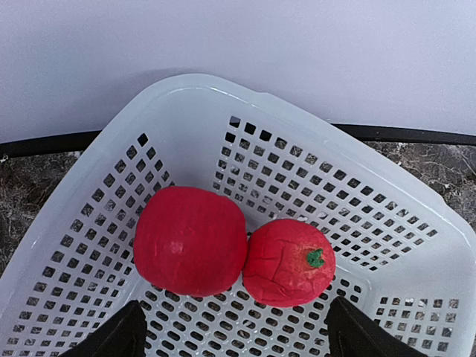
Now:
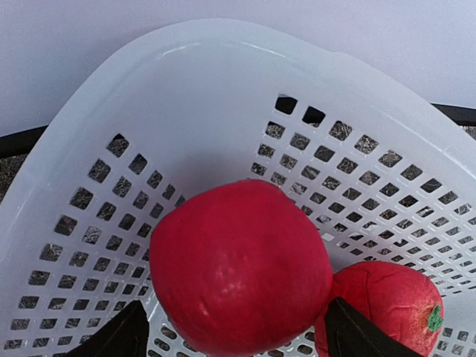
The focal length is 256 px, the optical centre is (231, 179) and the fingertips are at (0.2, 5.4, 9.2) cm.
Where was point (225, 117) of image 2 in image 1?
[202, 130]
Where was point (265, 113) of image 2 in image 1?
[224, 127]
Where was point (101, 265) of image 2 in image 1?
[111, 228]
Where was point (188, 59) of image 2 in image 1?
[183, 96]
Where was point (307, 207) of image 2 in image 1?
[255, 190]
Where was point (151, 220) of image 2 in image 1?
[152, 192]
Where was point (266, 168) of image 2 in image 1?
[227, 163]
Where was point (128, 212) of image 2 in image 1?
[141, 182]
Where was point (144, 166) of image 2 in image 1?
[154, 155]
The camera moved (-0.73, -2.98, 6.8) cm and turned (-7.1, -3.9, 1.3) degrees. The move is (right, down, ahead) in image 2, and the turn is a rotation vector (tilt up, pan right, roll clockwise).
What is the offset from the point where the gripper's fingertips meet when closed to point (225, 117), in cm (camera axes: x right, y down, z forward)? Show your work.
Match in image 1: (202, 130)
Lens distortion: small
Without the rotation = (202, 130) rotated by (7.1, 3.9, -1.3) degrees = (217, 97)
Disparity in y = 97 - 117 = -20 px
Pixels from centre = 97 - 179 = -82 px
Depth = (focal length * move down - pixels from centre * move ahead) / disparity = (256 * (-2.98) - (-82) * 6.8) / (-20) = (-762.88 - (-557.6)) / (-20) = -205.28 / (-20) = 10.3 cm
Right of the camera = (x - centre x) * depth / focal length = (225 - 231) * 10.3 / 256 = -0.2 cm
Down from the camera = (y - centre y) * depth / focal length = (117 - 179) * 10.3 / 256 = -2.5 cm
From the fingertips = (right, down, depth) - fingertips = (-0.2, -2.5, 10.3) - (0.2, 5.4, 9.2) = (-0.4, -7.9, 1.1) cm
Between the fingers? no
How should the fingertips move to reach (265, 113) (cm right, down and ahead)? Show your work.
Match in image 1: (224, 127)
Lens distortion: too large to triangulate
Estimated depth: about 9.0 cm
Right of the camera = (x - centre x) * depth / focal length = (265 - 231) * 9.0 / 256 = 1.2 cm
Down from the camera = (y - centre y) * depth / focal length = (113 - 179) * 9.0 / 256 = -2.3 cm
From the fingertips = (right, down, depth) - fingertips = (1.2, -2.3, 9.0) - (0.2, 5.4, 9.2) = (1.0, -7.7, -0.2) cm
Between the fingers? no
